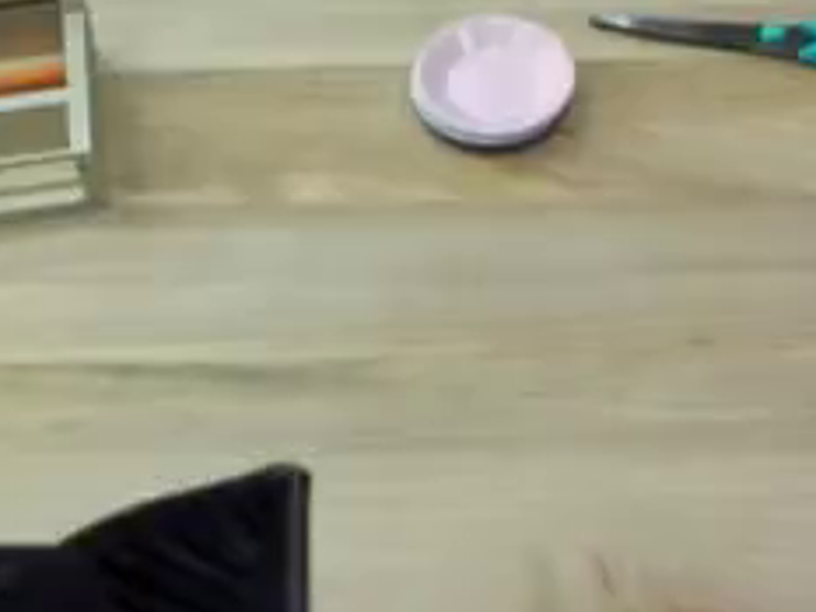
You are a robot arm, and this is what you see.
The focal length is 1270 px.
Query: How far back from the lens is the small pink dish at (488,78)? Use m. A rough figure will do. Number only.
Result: 0.64
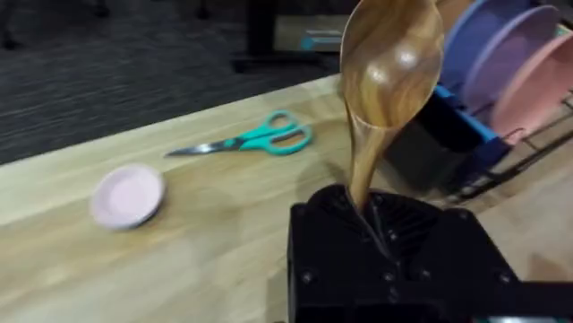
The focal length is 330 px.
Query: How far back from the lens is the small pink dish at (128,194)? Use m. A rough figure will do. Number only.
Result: 0.41
